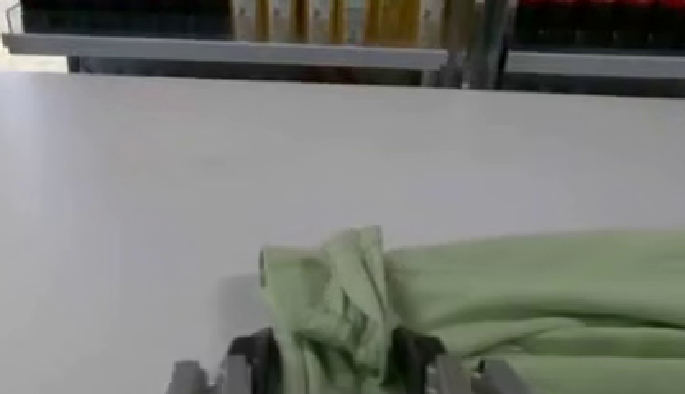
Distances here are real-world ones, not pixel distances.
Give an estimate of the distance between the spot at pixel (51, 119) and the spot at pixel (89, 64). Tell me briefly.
Roughly 1.009 meters.
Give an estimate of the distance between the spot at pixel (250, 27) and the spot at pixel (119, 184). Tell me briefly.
Roughly 0.790 meters.
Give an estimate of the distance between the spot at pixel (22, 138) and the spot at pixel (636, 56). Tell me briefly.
Roughly 1.117 meters.
